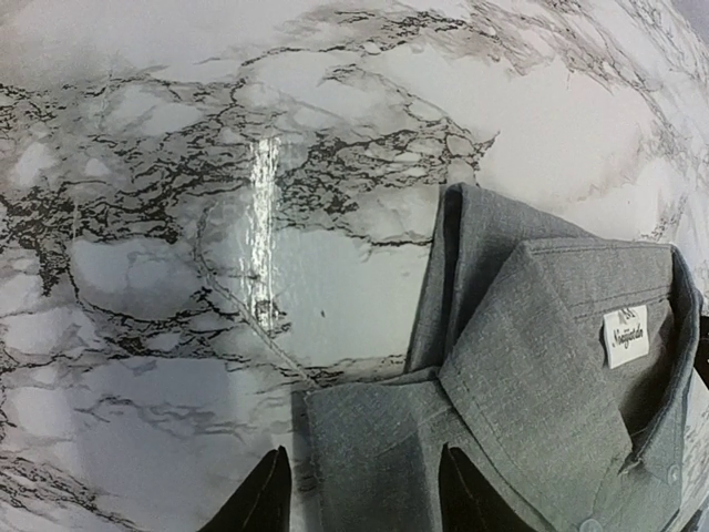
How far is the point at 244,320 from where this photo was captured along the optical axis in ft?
0.34

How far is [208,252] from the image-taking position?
0.10 m

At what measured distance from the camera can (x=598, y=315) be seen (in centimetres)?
12.1

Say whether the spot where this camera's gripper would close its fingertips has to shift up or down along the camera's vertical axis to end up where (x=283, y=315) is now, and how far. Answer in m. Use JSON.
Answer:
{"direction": "up", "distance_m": 0.041}

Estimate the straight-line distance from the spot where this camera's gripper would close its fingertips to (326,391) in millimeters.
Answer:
27

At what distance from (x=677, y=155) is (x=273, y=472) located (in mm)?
340

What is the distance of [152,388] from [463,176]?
0.13 metres

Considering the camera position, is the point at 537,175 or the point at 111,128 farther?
the point at 537,175

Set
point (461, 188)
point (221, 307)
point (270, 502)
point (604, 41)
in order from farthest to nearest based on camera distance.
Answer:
1. point (604, 41)
2. point (461, 188)
3. point (221, 307)
4. point (270, 502)

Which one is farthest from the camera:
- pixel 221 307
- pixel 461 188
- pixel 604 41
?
pixel 604 41

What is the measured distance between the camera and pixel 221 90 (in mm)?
99

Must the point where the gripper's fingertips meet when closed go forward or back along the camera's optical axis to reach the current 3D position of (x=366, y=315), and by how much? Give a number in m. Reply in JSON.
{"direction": "forward", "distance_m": 0.025}

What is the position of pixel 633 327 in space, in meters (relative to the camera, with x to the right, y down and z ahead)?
(0.115, 0.023, 0.129)

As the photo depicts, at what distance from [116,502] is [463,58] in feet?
0.68

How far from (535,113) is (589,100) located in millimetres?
56

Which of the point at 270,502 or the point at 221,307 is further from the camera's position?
the point at 221,307

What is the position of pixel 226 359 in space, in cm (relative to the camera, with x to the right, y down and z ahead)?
(-3.9, 2.5, 10.2)

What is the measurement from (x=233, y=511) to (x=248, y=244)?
0.232 ft

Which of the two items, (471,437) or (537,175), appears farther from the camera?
(537,175)

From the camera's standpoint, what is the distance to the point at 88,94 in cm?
8.3

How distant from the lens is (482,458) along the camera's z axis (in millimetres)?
111

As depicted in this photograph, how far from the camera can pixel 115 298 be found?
0.09 m

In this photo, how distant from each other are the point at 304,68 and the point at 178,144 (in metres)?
0.05

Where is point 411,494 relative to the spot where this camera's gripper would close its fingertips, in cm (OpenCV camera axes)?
(1.5, 1.7, 1.0)

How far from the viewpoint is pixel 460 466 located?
0.08 meters

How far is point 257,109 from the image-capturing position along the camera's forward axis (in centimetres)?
10.4

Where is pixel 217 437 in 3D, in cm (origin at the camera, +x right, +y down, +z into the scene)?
(-4.4, 5.0, 10.1)
